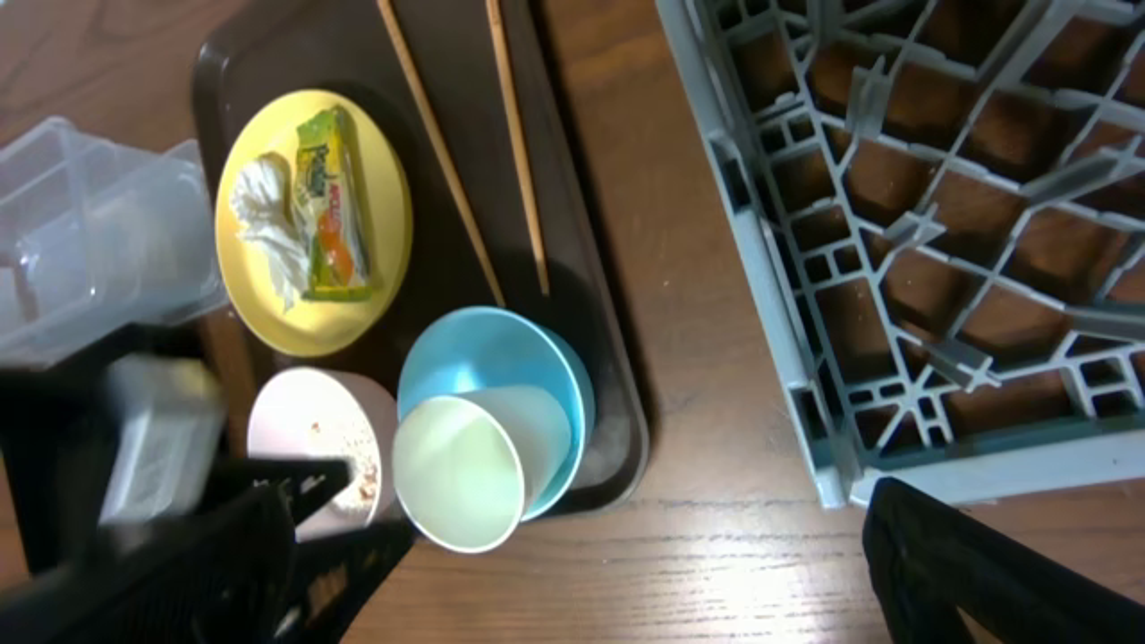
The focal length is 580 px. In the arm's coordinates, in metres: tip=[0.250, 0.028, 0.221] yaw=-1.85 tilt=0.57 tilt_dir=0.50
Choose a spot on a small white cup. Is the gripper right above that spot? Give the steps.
Small white cup: pixel (483, 440)
Where the gripper would land: (751, 374)
Gap right in the picture ≈ -0.129 m
Gap up in the picture ≈ -0.037 m
Picture right, in the arm's axes = (cos(yaw), sin(yaw)) = (cos(-1.85), sin(-1.85)) = (-0.276, -0.961)
Picture up, in the arm's axes = (-sin(yaw), cos(yaw)) = (0.961, -0.276)
Move = gap right * picture right + gap up * picture up = -0.129 * (-0.276, -0.961) + (-0.037) * (0.961, -0.276) = (0.000, 0.134) m
Goal = tip + move = (0.250, 0.028) + (0.000, 0.134) = (0.250, 0.162) m
Distance to move = sqrt(0.000^2 + 0.134^2) = 0.134 m
Lined up (within 0.02 m)? 0.134 >= 0.02, so no
